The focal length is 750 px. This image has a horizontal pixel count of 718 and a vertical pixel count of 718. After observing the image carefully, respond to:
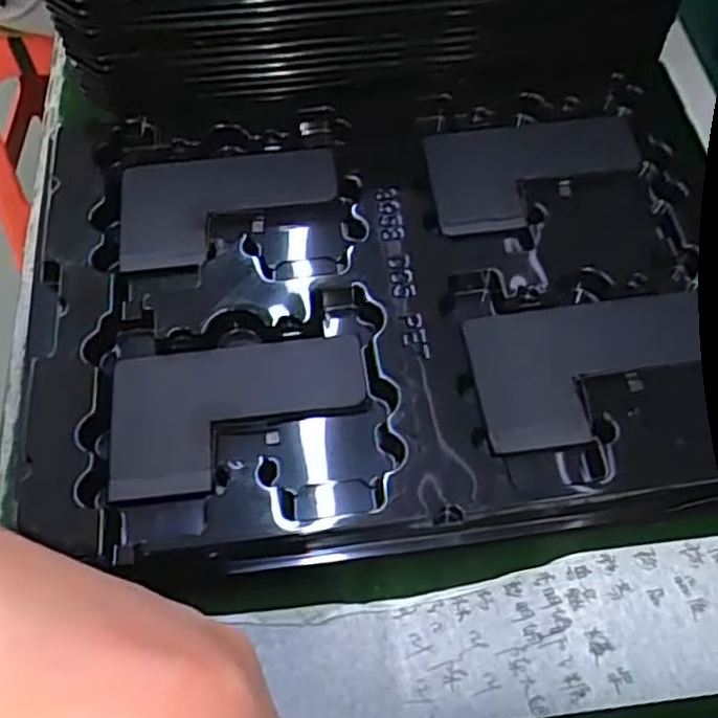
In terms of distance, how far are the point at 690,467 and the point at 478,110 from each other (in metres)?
0.186

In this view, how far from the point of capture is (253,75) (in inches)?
14.60

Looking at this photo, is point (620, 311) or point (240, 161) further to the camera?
point (240, 161)

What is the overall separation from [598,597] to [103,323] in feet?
0.685

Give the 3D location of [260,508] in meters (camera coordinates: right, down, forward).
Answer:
(-0.033, 0.050, 0.252)

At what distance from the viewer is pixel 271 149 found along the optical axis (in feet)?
1.128

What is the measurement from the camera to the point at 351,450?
0.277 meters

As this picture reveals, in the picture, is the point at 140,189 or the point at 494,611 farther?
the point at 140,189

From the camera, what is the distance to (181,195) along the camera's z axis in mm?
331

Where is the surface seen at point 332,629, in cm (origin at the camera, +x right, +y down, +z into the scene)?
(-0.9, 9.2, 25.5)

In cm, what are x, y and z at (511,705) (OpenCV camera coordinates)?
(5.0, 11.3, 24.3)

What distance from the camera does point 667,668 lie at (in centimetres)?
24.8

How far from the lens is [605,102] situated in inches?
14.16

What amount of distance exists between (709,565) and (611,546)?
3.4cm

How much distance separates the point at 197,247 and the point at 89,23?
0.114m

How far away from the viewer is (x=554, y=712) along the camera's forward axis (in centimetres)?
24.2

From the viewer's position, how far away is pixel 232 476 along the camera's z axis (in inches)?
10.16

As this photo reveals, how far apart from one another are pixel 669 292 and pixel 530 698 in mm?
165

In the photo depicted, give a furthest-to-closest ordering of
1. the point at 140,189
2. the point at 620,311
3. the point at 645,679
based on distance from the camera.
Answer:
the point at 140,189, the point at 620,311, the point at 645,679

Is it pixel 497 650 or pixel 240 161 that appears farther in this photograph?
pixel 240 161

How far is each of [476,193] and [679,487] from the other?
0.149 meters

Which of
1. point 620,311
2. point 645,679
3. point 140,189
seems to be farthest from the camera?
point 140,189

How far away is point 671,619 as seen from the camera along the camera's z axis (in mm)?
256
